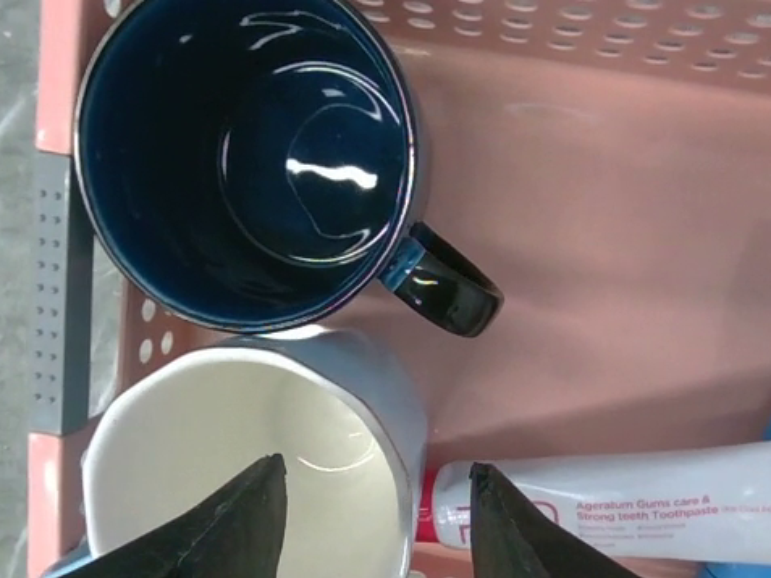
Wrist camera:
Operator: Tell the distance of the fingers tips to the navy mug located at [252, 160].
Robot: around 149 millimetres
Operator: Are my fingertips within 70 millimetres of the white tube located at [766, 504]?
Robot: nope
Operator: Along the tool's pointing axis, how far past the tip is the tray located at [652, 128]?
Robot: around 142 millimetres
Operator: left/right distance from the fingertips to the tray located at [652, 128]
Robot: right 92 millimetres
